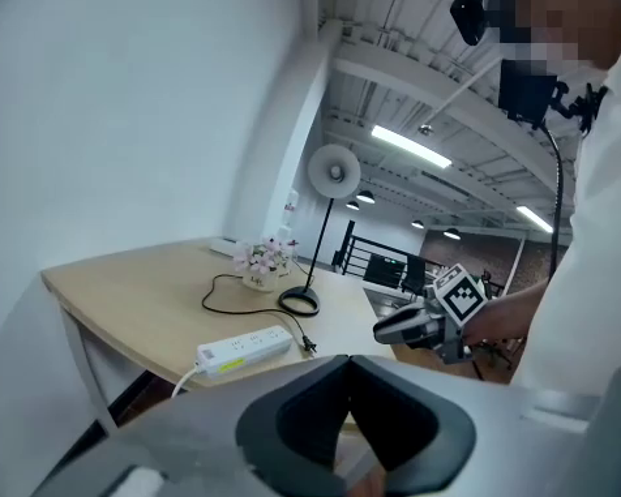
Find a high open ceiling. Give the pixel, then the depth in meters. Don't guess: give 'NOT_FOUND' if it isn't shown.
(442,88), 1.34 metres
